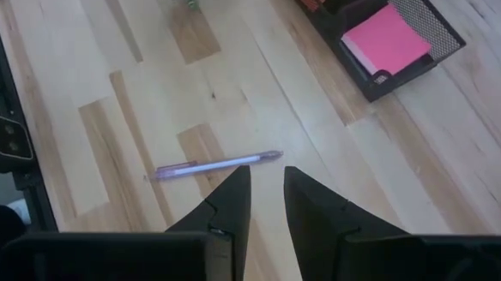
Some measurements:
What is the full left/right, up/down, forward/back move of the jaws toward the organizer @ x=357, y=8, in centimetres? right 12.1, up 7.4, forward 24.9
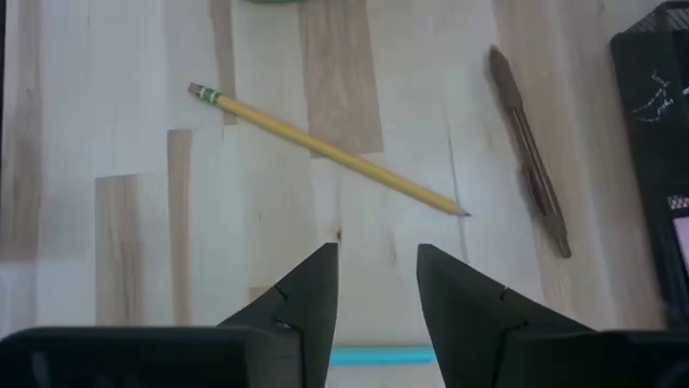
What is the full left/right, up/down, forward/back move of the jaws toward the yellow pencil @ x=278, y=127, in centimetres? left 5.3, up 1.9, forward 12.3
